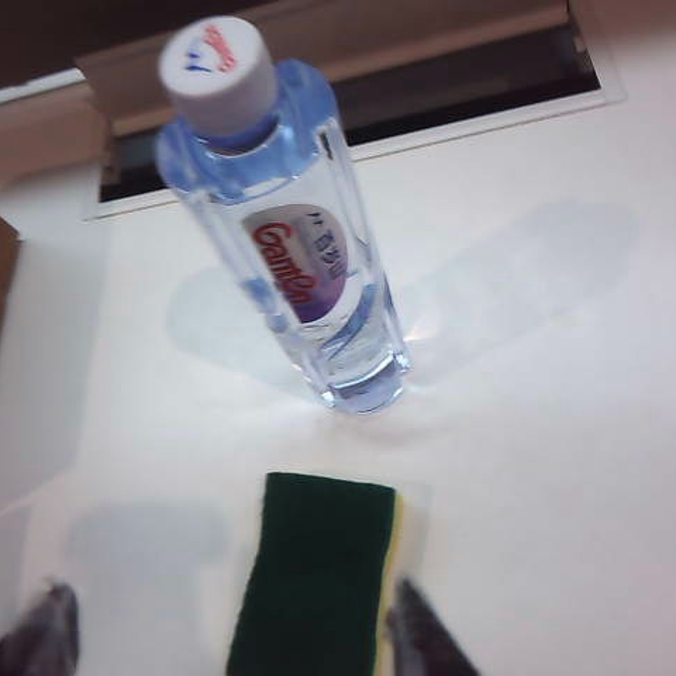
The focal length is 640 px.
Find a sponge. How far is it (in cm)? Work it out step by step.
Position in the image: (310, 611)
Edges: (252, 573), (380, 589)
Apparent size = sqrt((380 - 252)^2 + (589 - 573)^2) = 129 px
Actual size: about 6.4 cm
Distance from the camera = focal length * actual size / apparent size = 640 * 6.4 / 129 = 31.8 cm
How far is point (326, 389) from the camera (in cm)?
34.3
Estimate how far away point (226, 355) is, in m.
0.415
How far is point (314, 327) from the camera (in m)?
0.273
